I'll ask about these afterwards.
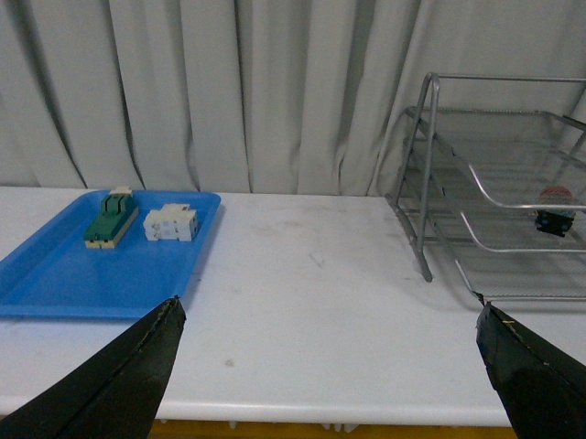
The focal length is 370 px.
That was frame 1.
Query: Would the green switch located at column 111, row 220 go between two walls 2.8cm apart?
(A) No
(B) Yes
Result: (A)
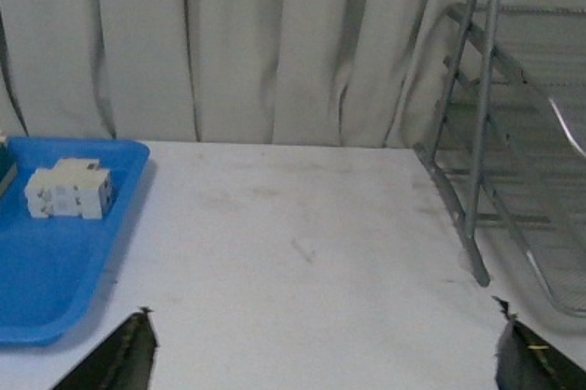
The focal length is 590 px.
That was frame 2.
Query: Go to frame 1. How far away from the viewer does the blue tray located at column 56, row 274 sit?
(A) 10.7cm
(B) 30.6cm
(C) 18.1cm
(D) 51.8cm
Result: (D)
